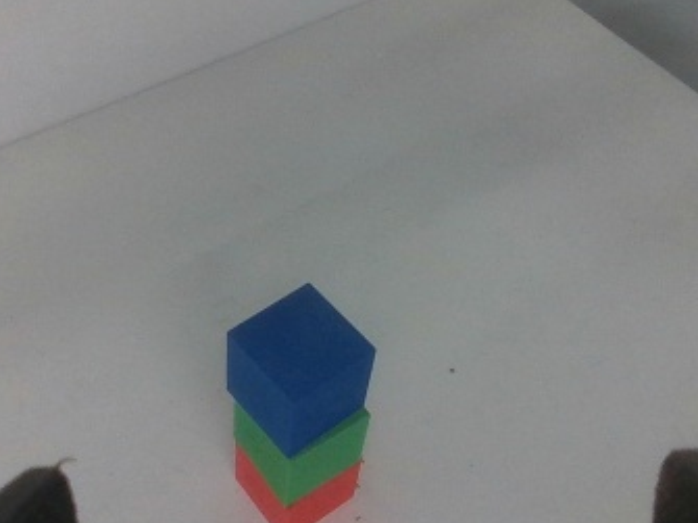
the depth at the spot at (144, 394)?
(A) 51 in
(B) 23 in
B
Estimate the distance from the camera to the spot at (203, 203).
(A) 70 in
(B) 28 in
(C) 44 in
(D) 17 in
B
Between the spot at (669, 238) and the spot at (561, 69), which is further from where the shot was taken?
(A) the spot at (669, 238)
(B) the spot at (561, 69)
B
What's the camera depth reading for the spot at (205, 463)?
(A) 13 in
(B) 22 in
B
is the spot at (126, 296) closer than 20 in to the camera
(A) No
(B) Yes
A
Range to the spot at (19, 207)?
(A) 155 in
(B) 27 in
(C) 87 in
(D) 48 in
B
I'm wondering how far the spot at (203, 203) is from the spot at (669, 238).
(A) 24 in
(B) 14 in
B
